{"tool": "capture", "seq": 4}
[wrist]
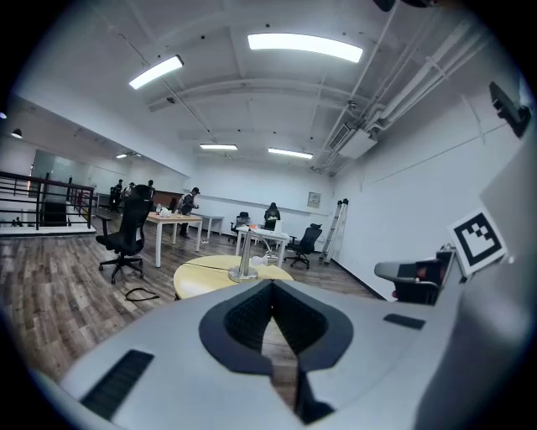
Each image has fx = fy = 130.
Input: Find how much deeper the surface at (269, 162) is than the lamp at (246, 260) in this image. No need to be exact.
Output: 4.2 m
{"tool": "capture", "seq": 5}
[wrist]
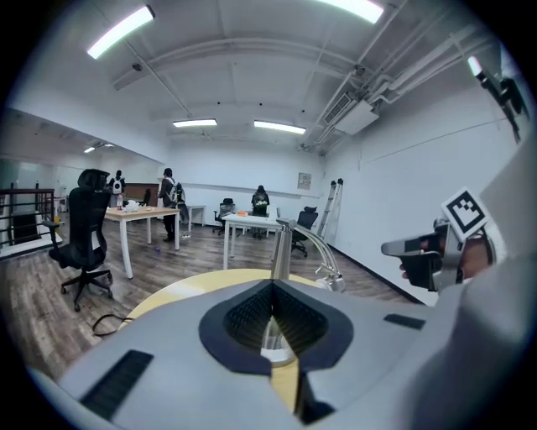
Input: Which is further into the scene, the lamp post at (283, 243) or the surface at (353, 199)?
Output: the surface at (353, 199)
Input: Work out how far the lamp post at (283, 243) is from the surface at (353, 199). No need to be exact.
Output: 3.2 m
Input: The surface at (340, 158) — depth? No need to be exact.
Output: 3.2 m
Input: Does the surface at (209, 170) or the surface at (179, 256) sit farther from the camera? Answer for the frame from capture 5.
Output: the surface at (209, 170)
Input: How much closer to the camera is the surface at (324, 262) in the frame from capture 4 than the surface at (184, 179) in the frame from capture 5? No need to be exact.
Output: 0.6 m
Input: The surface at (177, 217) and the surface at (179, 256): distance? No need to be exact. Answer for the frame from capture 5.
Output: 0.7 m
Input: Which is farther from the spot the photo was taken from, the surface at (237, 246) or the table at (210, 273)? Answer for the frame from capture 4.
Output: the surface at (237, 246)
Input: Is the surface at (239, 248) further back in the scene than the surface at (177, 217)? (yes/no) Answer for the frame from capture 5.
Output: yes
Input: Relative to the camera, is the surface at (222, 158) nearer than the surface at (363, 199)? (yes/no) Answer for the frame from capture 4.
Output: no
